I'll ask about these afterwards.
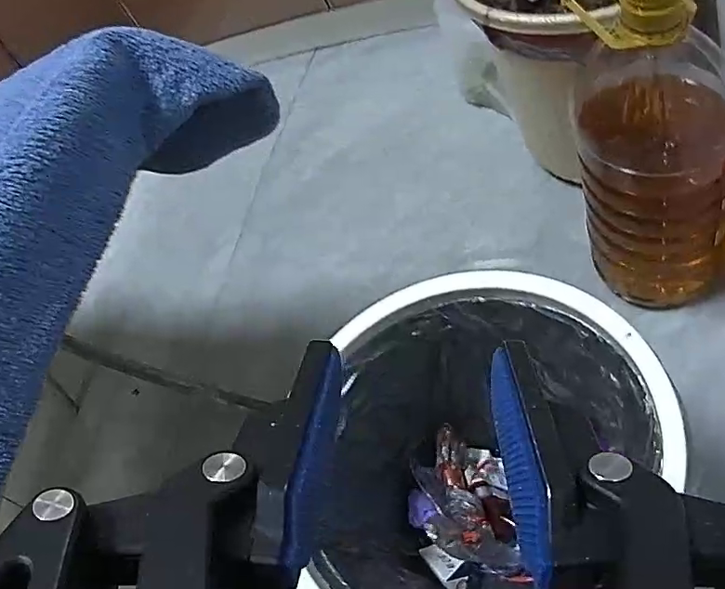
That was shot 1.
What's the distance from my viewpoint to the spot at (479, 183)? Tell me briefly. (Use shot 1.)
The depth is 74.4 cm.
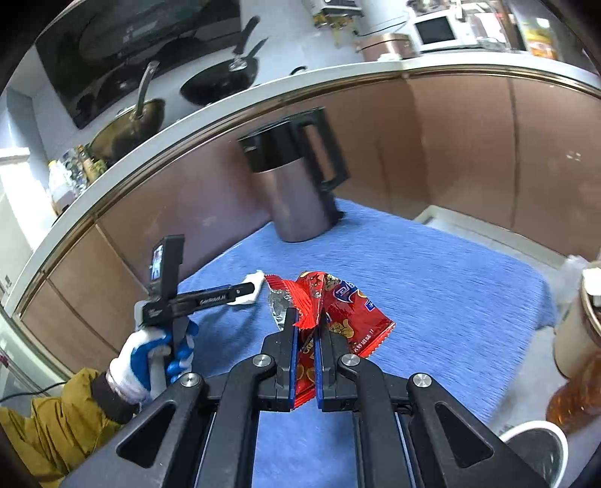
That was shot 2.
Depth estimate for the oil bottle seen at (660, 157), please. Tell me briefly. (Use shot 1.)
41.0 cm, roughly.
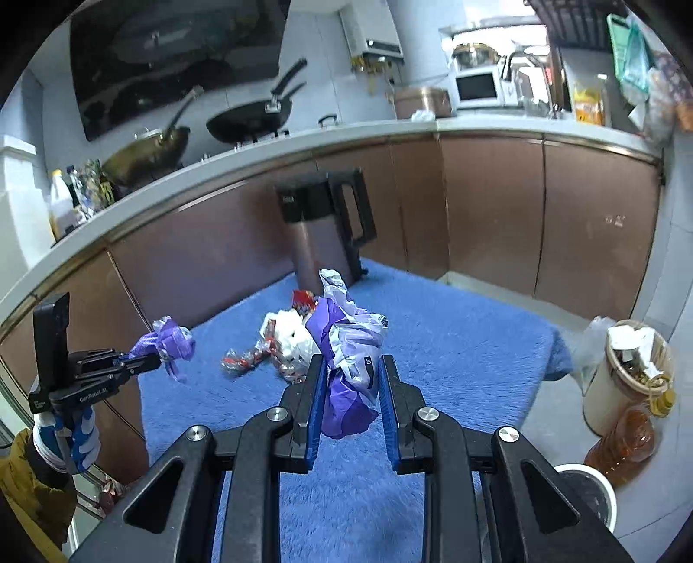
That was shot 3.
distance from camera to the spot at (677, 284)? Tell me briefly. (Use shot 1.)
The depth is 51.8 cm.
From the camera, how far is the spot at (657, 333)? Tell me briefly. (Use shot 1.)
It's roughly 54.4 cm from the lens.
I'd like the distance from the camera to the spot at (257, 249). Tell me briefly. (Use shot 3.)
Somewhere near 62.9 cm.
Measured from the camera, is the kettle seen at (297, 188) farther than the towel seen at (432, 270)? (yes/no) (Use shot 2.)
yes
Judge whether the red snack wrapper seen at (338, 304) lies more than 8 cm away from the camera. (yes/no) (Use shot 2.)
yes
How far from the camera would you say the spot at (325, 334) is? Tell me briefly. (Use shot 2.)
Roughly 9.5 cm from the viewpoint.
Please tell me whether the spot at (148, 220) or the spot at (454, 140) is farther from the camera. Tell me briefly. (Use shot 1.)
The spot at (148, 220) is the more distant one.
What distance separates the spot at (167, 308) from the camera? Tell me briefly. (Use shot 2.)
The depth is 22.7 cm.
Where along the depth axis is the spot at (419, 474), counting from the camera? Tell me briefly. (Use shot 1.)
That's 45.3 cm.
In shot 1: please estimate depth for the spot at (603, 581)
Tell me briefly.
Roughly 6.4 cm from the viewpoint.
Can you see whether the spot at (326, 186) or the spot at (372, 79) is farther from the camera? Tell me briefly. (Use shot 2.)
Probably the spot at (372, 79).
